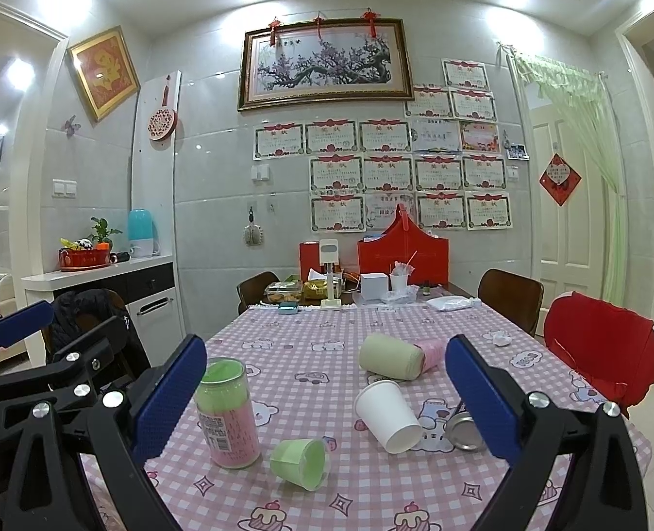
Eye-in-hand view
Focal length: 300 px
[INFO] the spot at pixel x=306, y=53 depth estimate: 140 cm
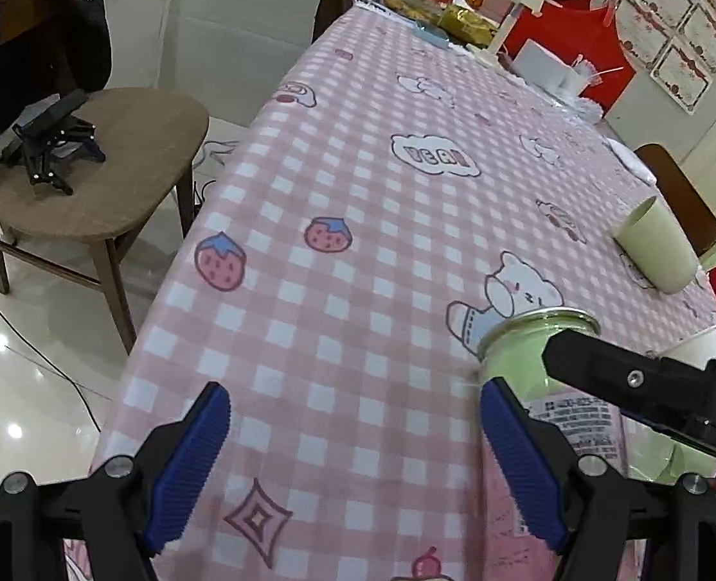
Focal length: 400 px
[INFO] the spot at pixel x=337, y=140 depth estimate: 29 cm
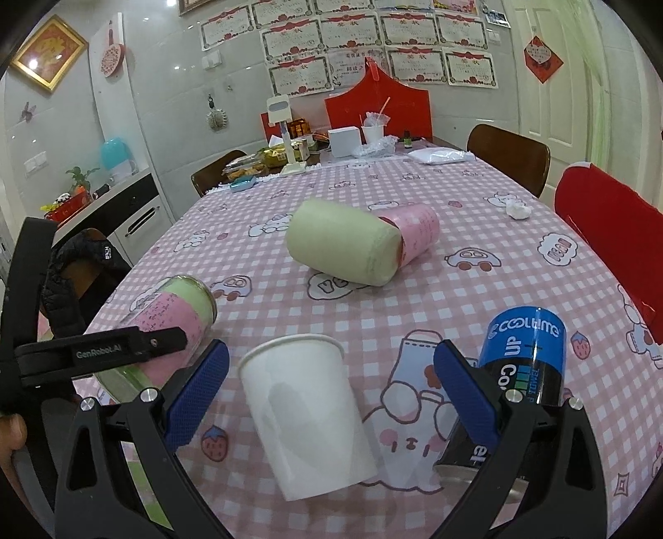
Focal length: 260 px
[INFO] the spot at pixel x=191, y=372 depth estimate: 8 cm
